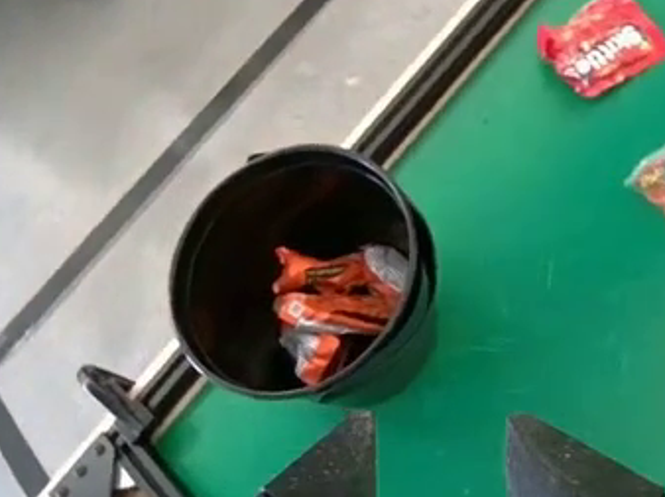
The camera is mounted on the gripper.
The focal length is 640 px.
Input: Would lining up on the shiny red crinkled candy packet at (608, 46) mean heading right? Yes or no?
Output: yes
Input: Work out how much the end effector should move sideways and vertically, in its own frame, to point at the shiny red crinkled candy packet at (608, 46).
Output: The in-plane displacement from the gripper axis to the shiny red crinkled candy packet at (608, 46) amounts to 14.4 cm right and 9.1 cm up.
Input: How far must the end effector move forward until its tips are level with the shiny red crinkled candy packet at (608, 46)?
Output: The shiny red crinkled candy packet at (608, 46) is 38.7 cm ahead.
